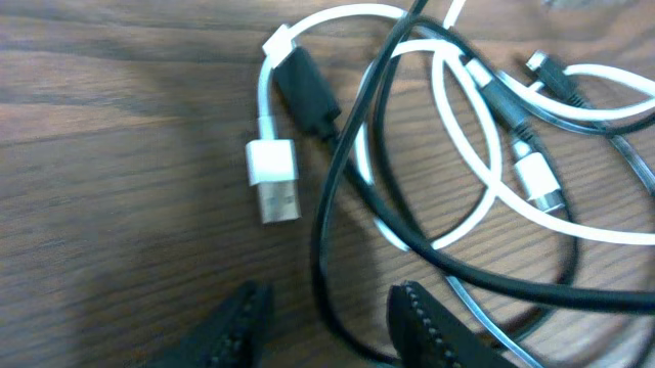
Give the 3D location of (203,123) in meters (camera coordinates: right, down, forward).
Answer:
(-0.042, -0.020, 0.110)

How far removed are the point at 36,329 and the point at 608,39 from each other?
0.296 metres

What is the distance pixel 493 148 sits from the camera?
14.4 centimetres

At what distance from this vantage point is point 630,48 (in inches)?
8.01

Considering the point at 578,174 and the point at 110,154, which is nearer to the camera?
the point at 110,154

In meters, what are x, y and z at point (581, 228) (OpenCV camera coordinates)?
(0.110, 0.019, 0.144)

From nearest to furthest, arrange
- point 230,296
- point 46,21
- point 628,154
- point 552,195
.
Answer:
point 230,296 → point 46,21 → point 552,195 → point 628,154

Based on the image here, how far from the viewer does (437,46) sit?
0.147 m

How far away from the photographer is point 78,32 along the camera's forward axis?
10.6 centimetres

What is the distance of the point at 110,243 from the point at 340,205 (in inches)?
2.76

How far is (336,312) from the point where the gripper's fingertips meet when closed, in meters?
0.013

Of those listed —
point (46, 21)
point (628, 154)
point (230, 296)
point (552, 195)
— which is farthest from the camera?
point (628, 154)

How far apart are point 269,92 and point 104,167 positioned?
58 millimetres

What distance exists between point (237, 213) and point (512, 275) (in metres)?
0.107

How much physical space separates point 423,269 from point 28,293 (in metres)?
0.116

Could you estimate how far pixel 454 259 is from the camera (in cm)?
12.3

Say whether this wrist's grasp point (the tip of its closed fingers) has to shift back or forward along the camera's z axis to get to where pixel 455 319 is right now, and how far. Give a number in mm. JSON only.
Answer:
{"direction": "back", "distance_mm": 24}

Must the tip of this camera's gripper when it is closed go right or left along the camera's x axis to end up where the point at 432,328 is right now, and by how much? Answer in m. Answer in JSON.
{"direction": "right", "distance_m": 0.022}

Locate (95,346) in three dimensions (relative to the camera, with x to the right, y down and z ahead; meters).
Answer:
(-0.061, 0.042, 0.085)

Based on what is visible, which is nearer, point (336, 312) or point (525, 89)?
point (336, 312)

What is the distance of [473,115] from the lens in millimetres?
148

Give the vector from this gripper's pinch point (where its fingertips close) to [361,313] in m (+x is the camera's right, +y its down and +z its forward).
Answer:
(0.011, 0.008, 0.013)

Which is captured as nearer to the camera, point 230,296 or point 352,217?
point 230,296

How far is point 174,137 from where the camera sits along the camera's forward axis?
0.347ft

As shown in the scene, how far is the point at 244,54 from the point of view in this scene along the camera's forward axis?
12.2 centimetres

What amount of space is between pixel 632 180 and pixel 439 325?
0.169 metres

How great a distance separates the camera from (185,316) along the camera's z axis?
0.093 m
